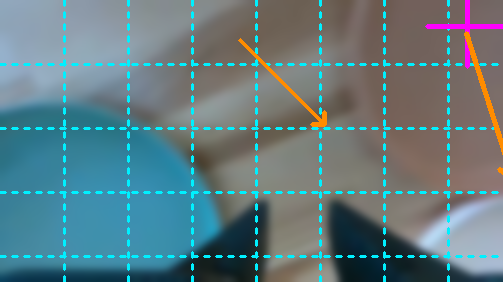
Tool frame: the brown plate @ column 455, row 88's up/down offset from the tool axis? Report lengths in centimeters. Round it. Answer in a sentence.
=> The up/down offset of the brown plate @ column 455, row 88 from the tool axis, in the gripper's own frame, is 4 cm up.
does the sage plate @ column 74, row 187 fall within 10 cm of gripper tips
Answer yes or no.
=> No
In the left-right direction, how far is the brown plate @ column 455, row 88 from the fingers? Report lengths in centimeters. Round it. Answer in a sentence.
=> The left/right displacement of the brown plate @ column 455, row 88 relative to the tool tip is 11 cm right.
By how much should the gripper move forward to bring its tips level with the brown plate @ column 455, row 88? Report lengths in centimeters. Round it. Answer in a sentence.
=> The forward distance from the fingertips along the approach axis to the brown plate @ column 455, row 88 is 11 cm.
